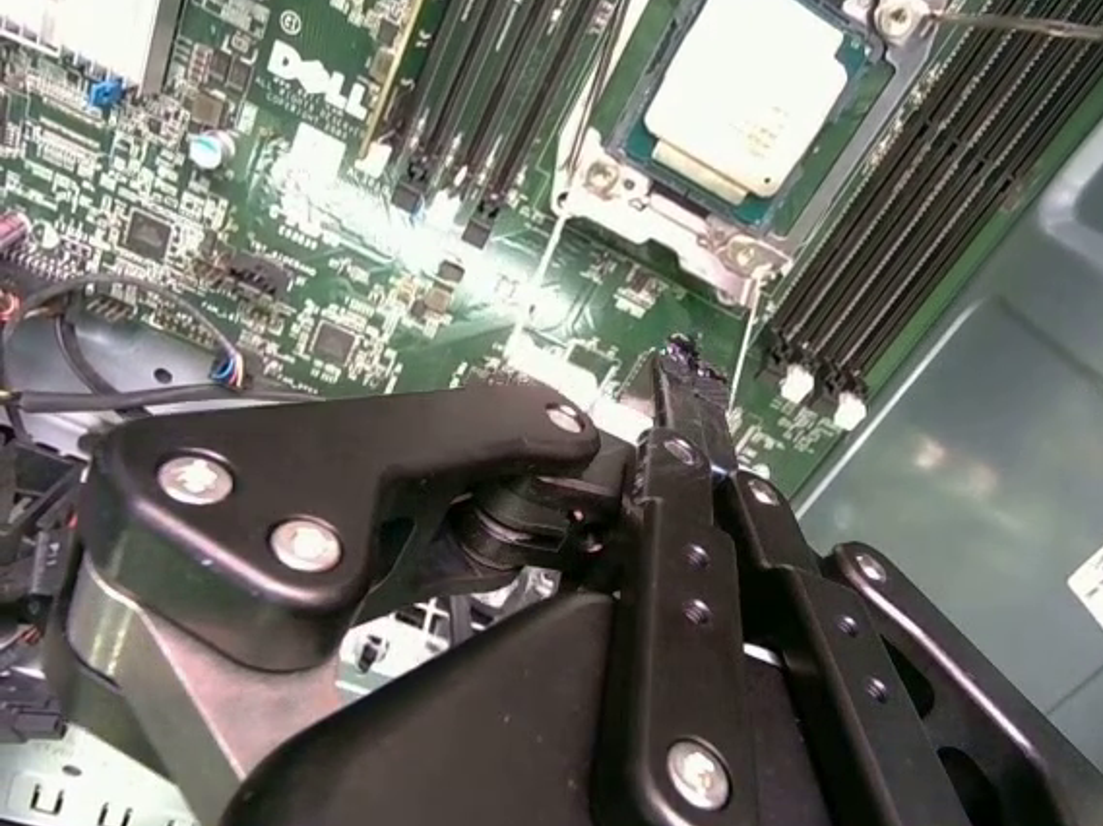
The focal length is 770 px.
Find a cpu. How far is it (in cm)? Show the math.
Location: (747, 103)
Opposite edges: (676, 51), (817, 132)
Apparent size = √((817 − 676)² + (132 − 51)²) = 163 px
Real size ≈ 4.3 cm
Depth = focal length × real size / apparent size = 770 × 4.3 / 163 = 20.3 cm
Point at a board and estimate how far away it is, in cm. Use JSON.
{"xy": [332, 237], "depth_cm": 22.2}
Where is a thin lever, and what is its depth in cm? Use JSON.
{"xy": [1059, 28], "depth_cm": 15.1}
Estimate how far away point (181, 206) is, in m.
0.22
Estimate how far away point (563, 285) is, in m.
0.23
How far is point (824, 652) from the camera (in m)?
0.09
